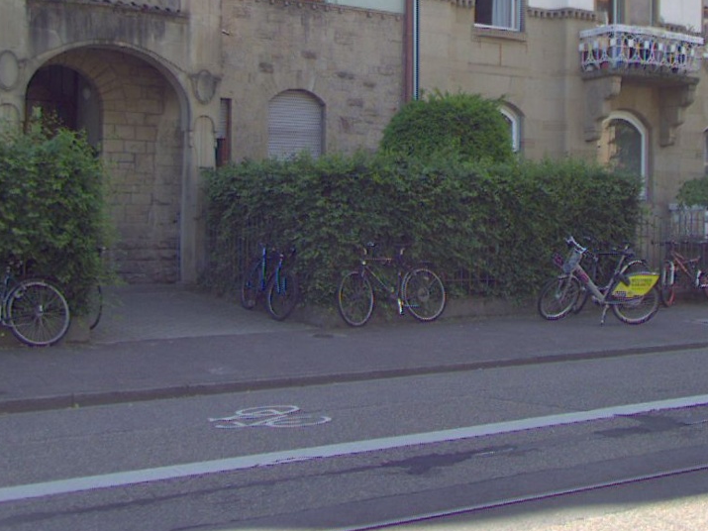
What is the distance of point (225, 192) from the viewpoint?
14.6m

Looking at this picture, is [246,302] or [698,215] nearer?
[246,302]

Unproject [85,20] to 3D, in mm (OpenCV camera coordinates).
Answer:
(-4030, -3527, 14279)

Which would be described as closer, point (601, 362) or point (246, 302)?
point (601, 362)

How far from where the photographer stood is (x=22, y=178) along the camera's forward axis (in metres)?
10.1

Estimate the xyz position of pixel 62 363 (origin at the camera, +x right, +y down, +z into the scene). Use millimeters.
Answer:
(-2700, 860, 9020)

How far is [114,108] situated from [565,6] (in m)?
10.8

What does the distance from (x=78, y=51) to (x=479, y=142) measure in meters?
6.77

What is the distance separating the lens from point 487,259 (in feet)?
45.0

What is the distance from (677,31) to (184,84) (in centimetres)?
1240

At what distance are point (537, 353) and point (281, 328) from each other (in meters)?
2.88

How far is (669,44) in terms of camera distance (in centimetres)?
2213

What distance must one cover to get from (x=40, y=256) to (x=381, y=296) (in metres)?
4.36

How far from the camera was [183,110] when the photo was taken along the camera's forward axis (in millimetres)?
15468

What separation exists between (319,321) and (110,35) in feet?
19.0

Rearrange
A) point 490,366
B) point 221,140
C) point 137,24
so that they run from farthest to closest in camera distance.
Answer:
1. point 221,140
2. point 137,24
3. point 490,366

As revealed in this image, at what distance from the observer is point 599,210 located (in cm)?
1469

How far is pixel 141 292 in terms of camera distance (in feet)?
46.8

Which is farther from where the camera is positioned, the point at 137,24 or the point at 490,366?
the point at 137,24

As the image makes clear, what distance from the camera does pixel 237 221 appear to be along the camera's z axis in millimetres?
14064

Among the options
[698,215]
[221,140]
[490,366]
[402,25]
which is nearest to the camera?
[490,366]

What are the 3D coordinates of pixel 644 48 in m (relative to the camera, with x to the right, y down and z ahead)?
(6.45, -4.67, 21.65)

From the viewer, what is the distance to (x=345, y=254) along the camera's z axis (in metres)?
12.5
